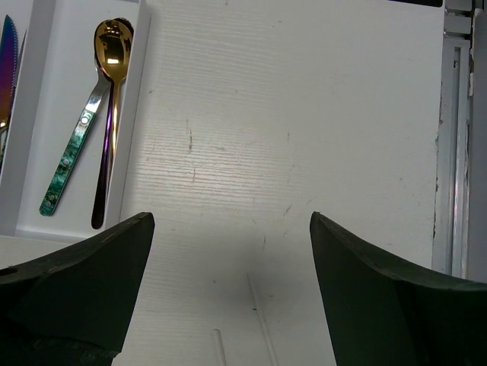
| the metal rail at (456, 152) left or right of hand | right |
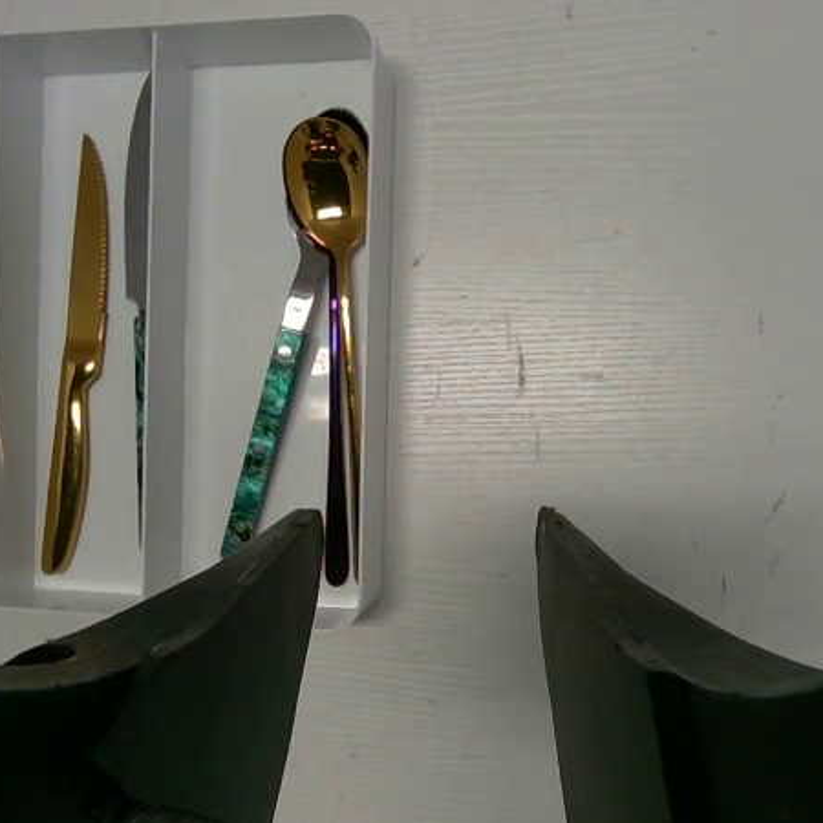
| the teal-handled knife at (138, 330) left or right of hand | left |
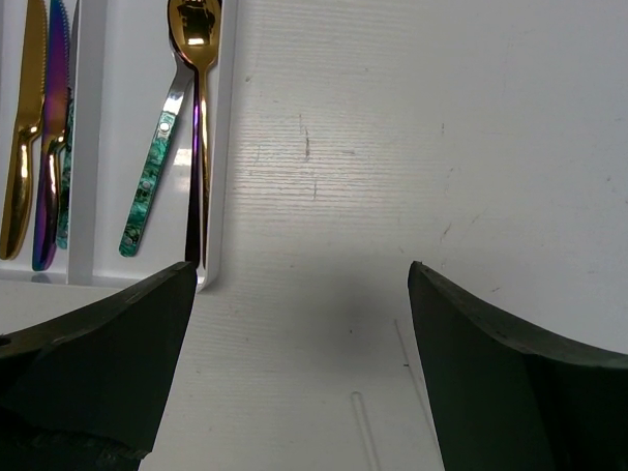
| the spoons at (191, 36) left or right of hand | left |
